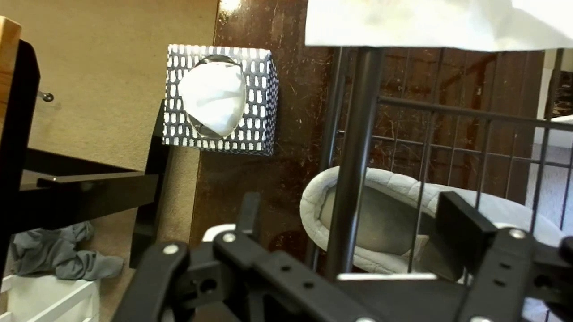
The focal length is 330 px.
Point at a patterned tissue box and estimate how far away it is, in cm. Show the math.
Pixel: (249, 140)
Opposite edges: (217, 151), (224, 47)
Apparent span = √((224 - 217)² + (151 - 47)²) = 104 px
Physical span ≈ 11.3 cm
Depth = focal length · physical span / apparent span = 330 · 11.3 / 104 = 35.9 cm
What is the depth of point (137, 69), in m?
1.270
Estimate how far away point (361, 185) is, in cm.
16.6
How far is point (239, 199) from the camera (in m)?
0.488
